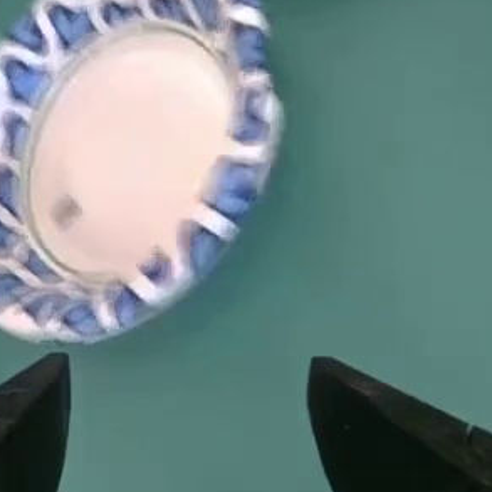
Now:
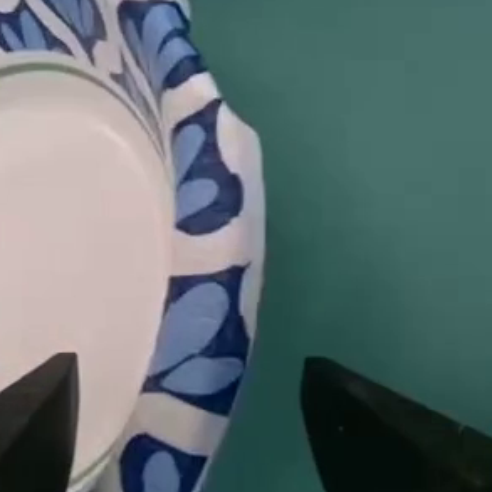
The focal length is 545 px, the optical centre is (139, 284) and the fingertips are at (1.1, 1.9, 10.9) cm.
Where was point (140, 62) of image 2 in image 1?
[235, 50]
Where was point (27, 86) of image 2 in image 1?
[165, 40]
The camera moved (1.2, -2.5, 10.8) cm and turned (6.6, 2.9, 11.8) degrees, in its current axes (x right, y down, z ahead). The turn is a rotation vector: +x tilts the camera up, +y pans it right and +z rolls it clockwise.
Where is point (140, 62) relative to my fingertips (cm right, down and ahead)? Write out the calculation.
In image 1: (235, 50)
Lens distortion: too large to triangulate
Depth by eye ≈ 11.8 cm
Right of the camera = (x - centre x) · depth / focal length = (140 - 139) · 11.8 / 545 = 0.0 cm
Down from the camera = (y - centre y) · depth / focal length = (62 - 284) · 11.8 / 545 = -4.8 cm
Offset = (right, down, depth) - fingertips = (0.0, -4.8, 11.8) - (1.1, 1.9, 10.9) = (-1.1, -6.7, 0.9) cm
Between the fingers? no
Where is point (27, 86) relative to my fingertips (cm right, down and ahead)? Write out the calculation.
In image 1: (165, 40)
Lens distortion: small
With the camera's turn undone = (165, 40) rotated by (-6.6, -2.9, -11.8) degrees = (95, 114)
Disparity in x = 95 - 27 = 68 px
Pixels from centre = 95 - 139 = -44 px
Depth = (focal length · move right - pixels from centre · move ahead) / disparity = (545 · 1.2 - (-44) · 10.8) / 68 = (654 - (-475.2)) / 68 = 1129.2 / 68 = 16.6 cm
Right of the camera = (x - centre x) · depth / focal length = (27 - 139) · 16.6 / 545 = -3.4 cm
Down from the camera = (y - centre y) · depth / focal length = (86 - 284) · 16.6 / 545 = -6.0 cm
Offset = (right, down, depth) - fingertips = (-3.4, -6.0, 16.6) - (1.1, 1.9, 10.9) = (-4.5, -7.9, 5.7) cm
Between the fingers? no
